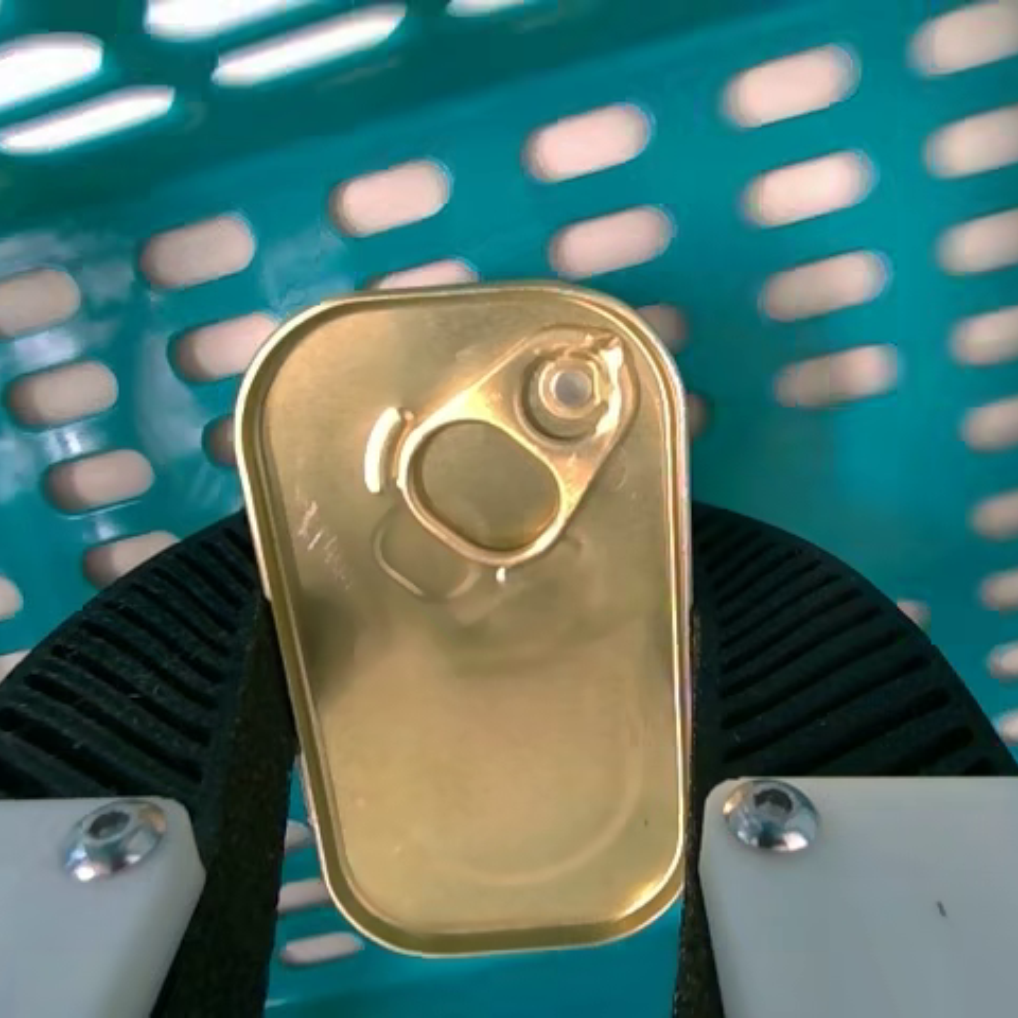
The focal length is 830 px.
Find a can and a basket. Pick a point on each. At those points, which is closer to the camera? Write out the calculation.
Can: at (461, 454), depth ~ 10.2 cm
Basket: at (919, 234), depth ~ 15.8 cm
Comparison: 10.2 < 15.8
Closer: can
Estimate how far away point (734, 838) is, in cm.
6.7
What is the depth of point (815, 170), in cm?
15.4
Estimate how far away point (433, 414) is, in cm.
10.1
